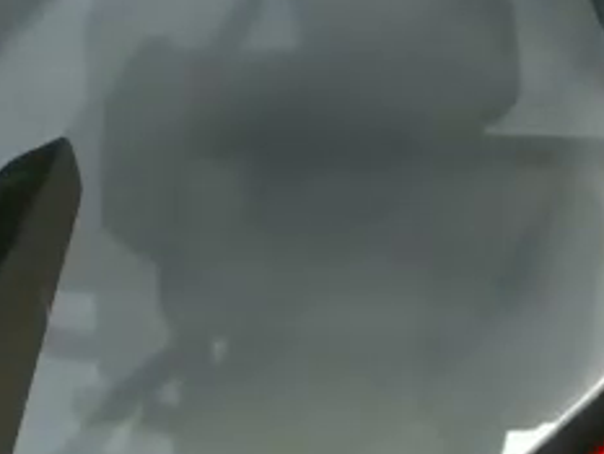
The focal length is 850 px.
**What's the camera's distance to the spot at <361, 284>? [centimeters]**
about 17.0 cm

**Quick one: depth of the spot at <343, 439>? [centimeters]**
about 17.0 cm

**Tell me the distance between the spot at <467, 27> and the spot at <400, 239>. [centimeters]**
about 4.4 cm

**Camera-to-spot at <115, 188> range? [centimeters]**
about 18.1 cm

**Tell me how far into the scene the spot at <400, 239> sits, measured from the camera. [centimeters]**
about 16.8 cm

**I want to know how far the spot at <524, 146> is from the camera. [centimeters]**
about 16.3 cm

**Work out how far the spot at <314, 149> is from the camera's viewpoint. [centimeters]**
about 17.2 cm

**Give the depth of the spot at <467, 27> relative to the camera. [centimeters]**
about 16.6 cm

